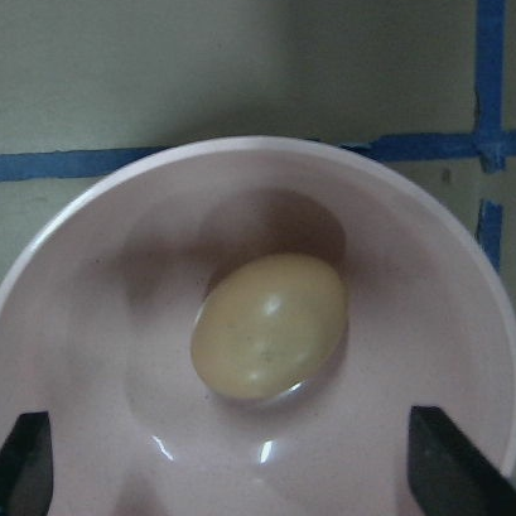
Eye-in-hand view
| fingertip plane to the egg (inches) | 1.0 |
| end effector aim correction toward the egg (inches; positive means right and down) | [0.4, -0.5] |
